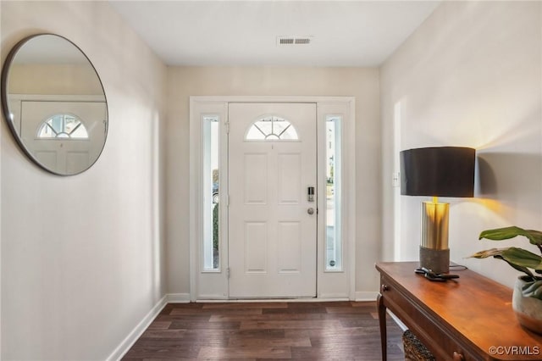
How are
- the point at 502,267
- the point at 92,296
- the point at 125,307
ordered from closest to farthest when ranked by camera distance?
1. the point at 502,267
2. the point at 92,296
3. the point at 125,307

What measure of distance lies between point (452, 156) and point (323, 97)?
64.8 inches

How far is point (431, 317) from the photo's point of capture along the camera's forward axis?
104 cm

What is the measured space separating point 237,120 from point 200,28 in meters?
0.91

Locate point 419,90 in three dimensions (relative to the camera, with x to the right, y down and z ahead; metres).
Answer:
(1.16, -0.70, 2.03)

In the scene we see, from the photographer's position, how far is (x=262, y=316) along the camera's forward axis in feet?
7.93

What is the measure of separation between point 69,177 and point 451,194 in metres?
1.99

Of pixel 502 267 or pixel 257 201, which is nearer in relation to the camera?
pixel 502 267

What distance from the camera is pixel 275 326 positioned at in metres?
2.25

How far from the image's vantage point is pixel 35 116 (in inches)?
46.6

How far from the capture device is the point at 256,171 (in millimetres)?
2725

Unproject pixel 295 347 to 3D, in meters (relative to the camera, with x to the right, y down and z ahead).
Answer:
(0.19, 1.27, 1.99)

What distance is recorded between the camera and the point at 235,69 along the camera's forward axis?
2709 mm

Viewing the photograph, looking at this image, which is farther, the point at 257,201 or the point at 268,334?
the point at 257,201

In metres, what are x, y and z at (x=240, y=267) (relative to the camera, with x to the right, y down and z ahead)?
(-0.32, 0.91, 2.73)

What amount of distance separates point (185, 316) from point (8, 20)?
7.80ft

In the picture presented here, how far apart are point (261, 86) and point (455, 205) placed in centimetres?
201

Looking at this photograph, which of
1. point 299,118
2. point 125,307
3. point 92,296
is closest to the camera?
point 92,296

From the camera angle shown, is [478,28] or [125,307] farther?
[125,307]

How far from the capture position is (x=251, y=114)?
2717 millimetres

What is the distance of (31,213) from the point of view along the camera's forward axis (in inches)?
47.0

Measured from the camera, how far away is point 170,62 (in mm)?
2639

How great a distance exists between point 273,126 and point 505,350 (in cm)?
235
